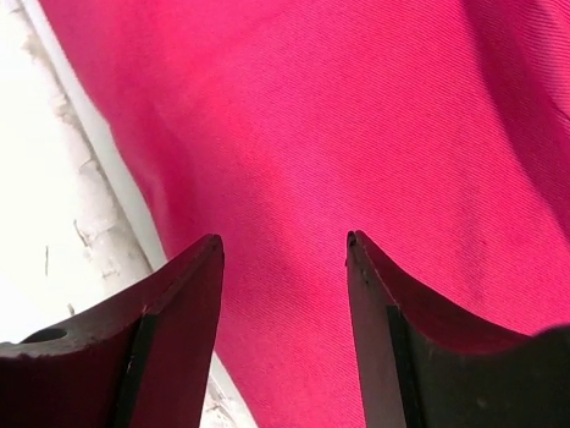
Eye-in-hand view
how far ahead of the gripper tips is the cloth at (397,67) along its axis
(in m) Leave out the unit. 0.107
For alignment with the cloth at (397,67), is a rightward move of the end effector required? Yes
